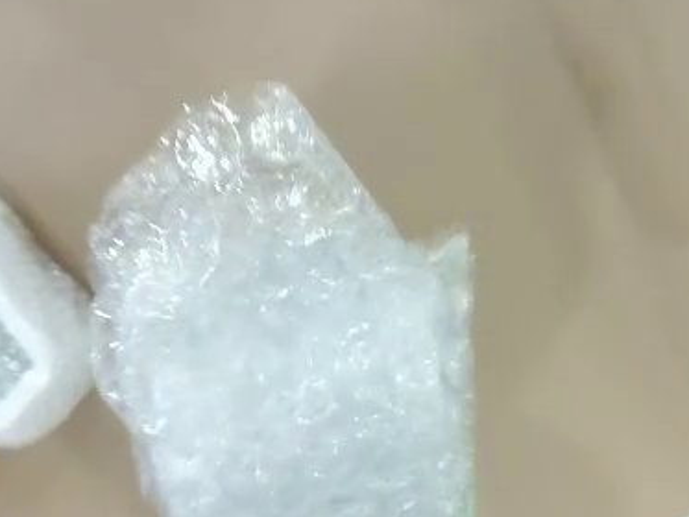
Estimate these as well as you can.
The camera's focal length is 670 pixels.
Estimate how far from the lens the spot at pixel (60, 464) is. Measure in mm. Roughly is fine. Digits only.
422
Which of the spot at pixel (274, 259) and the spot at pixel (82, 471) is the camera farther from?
spot at pixel (82, 471)
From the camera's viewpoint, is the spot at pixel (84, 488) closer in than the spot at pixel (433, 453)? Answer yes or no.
no
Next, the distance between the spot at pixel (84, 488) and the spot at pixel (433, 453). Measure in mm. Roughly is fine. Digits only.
398
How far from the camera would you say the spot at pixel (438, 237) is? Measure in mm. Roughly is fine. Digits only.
370
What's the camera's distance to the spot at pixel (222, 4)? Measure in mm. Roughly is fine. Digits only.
347
